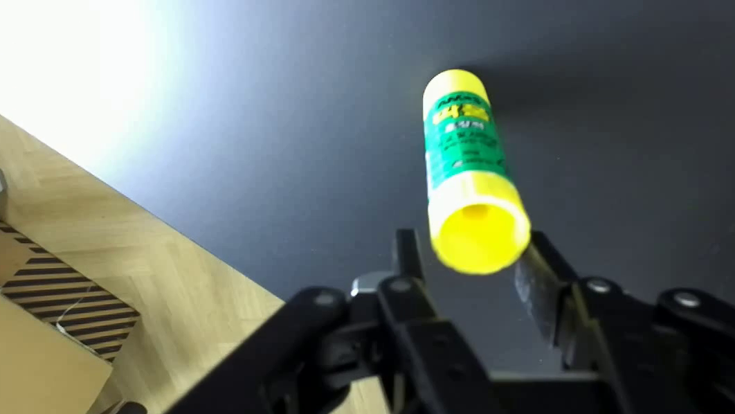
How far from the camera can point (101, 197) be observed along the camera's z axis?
118.6 centimetres

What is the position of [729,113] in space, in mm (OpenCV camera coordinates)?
(184, -48, 254)

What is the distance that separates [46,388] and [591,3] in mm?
1252

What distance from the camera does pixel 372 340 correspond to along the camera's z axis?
0.392 ft

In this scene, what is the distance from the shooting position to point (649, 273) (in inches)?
12.28

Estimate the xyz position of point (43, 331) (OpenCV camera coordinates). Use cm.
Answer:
(-70.9, 27.2, 112.9)

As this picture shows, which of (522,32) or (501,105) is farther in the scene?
(501,105)

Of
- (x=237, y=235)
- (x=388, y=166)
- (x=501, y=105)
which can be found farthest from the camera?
(x=237, y=235)

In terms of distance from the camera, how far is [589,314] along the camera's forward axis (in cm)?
11.3

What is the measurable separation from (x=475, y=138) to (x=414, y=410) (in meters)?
0.116

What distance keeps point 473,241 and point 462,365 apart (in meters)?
0.080

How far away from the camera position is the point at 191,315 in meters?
1.373

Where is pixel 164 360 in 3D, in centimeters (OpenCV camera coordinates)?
(-58.3, 44.1, 147.4)

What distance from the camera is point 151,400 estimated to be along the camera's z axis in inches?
62.13

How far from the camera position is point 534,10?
0.233 meters

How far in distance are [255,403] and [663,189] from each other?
27.0 cm

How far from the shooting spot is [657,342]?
9.6 centimetres

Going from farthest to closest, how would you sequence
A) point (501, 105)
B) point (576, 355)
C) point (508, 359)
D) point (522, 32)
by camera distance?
1. point (508, 359)
2. point (501, 105)
3. point (522, 32)
4. point (576, 355)

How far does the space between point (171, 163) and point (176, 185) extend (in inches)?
0.58

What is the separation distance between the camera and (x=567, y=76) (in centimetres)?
24.9

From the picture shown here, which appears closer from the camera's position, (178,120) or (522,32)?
(522,32)

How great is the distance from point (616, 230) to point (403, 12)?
178 mm
